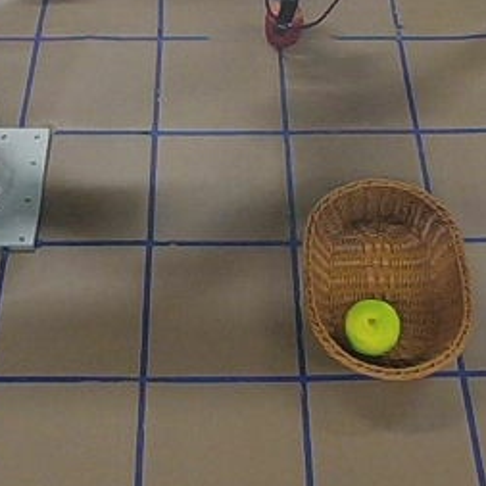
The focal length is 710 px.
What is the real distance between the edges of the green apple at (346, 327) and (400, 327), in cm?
7.6
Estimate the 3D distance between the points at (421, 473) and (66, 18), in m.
1.100
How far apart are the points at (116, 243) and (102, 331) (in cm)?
16.2
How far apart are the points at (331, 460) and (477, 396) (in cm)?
24.0
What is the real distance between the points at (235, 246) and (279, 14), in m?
0.471
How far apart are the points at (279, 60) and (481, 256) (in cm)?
55.0
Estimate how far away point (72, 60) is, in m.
1.390
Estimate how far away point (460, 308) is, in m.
1.047
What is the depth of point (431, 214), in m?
1.141
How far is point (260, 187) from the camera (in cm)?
123.7
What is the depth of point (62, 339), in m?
1.096
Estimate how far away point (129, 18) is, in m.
1.450
